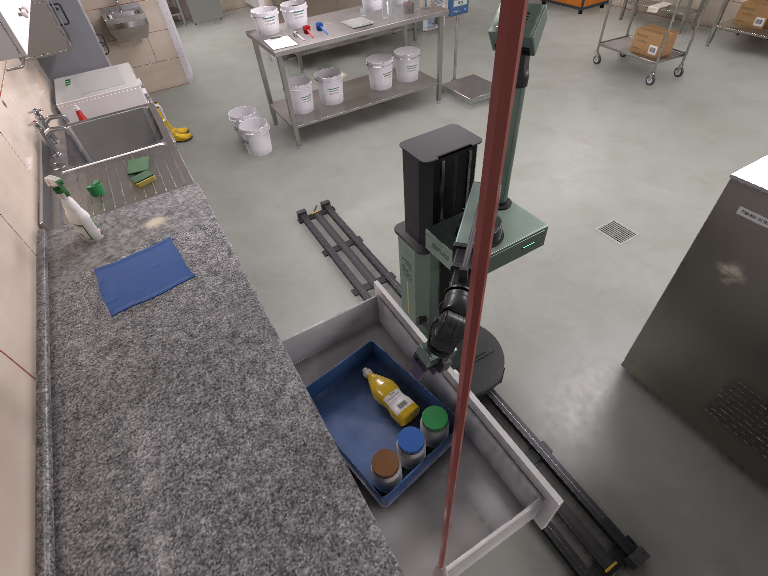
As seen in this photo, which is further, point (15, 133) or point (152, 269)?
point (15, 133)

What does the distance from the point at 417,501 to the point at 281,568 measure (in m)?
0.396

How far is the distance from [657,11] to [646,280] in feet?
16.642

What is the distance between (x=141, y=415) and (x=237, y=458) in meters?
0.310

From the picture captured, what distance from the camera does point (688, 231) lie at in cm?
287.1

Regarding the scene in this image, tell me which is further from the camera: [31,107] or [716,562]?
[31,107]

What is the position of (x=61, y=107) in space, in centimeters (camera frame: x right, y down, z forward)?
(-223.2, -124.9, 295.7)

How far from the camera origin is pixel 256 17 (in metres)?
3.604

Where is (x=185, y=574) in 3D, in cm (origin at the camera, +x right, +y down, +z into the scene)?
(-40.0, 57.8, 86.1)

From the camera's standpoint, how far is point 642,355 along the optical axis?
2.023m

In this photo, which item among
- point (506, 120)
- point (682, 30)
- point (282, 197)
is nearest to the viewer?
point (506, 120)

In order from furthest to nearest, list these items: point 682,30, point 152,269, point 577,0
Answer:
point 577,0 > point 682,30 > point 152,269

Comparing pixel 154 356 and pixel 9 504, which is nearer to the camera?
pixel 9 504

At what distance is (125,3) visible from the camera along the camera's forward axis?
183.94 inches

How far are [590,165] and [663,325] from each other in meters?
2.084

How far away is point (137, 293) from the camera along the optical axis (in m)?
1.436

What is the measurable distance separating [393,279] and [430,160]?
139.5cm

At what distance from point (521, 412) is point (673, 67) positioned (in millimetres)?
4842

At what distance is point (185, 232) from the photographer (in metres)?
1.663

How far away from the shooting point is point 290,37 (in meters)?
3.605

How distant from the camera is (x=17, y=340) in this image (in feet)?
3.930

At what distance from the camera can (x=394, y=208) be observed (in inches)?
128.91

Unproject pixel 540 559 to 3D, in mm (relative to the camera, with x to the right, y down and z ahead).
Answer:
(599, 1038, 1634)
